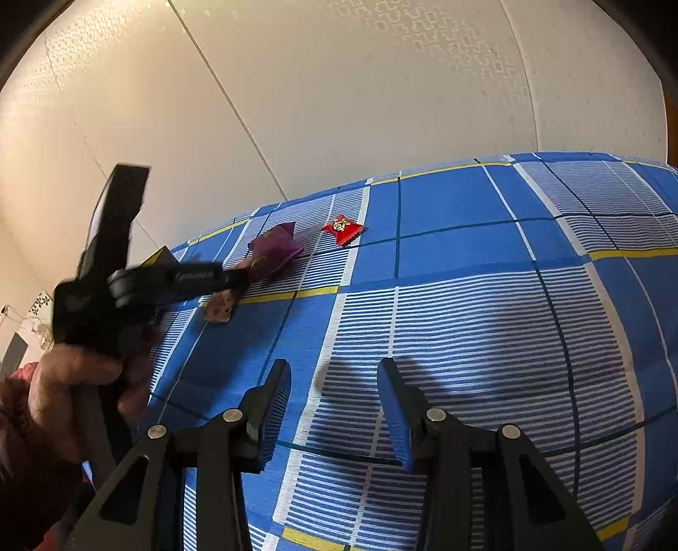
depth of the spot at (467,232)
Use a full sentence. Looking through the camera, the spot at (467,232) is about 16.8 cm away.
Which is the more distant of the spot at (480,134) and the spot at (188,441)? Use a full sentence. Looking at the spot at (480,134) and the spot at (188,441), the one further back is the spot at (480,134).
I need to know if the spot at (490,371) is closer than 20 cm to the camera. Yes.
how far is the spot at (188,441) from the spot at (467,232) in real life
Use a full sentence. Between the spot at (467,232) and the spot at (188,441), the distance is 19.9 cm.
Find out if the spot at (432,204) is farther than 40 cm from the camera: No.
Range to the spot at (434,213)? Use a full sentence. Seen from the camera, the spot at (434,213) lies at a depth of 19.8 cm.
